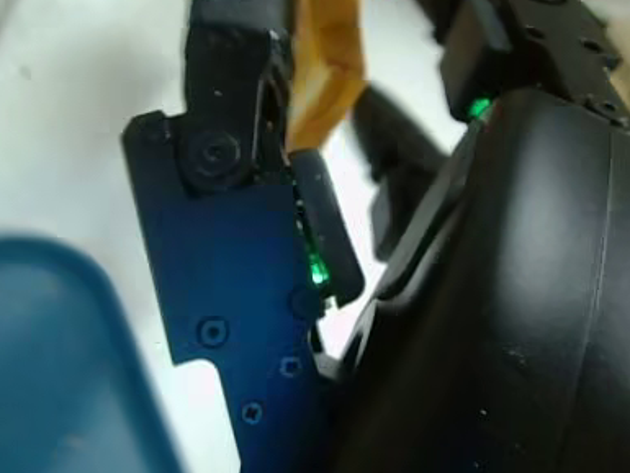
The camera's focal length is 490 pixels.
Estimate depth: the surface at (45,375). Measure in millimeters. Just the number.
185

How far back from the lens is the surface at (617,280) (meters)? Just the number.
0.063

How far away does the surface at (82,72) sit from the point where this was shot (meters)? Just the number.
0.231

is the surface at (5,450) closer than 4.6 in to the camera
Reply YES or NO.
NO

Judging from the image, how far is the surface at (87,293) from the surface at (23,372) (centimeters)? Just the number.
3.3

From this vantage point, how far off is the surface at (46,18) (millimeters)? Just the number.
229

